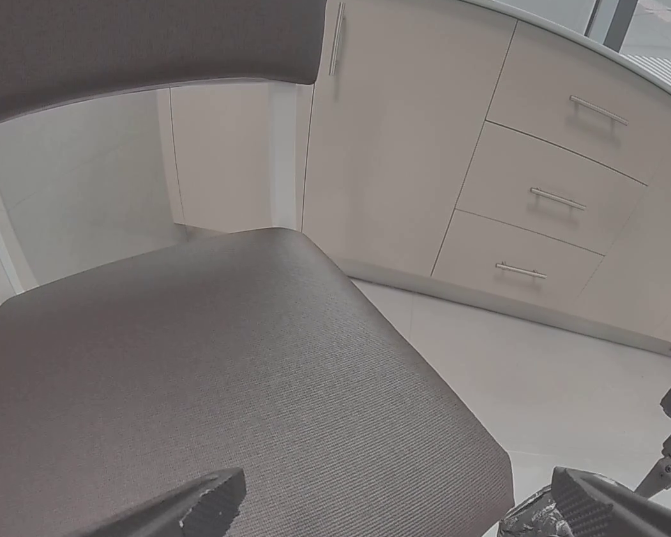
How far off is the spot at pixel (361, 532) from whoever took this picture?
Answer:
roughly 14.0 cm
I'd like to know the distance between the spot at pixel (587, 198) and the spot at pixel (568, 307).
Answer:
roughly 36.2 cm
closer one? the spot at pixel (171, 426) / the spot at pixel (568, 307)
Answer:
the spot at pixel (171, 426)
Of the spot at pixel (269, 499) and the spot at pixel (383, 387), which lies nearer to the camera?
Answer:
the spot at pixel (269, 499)
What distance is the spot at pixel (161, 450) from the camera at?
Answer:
roughly 17.1 cm
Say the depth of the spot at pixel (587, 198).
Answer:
roughly 66.0 cm
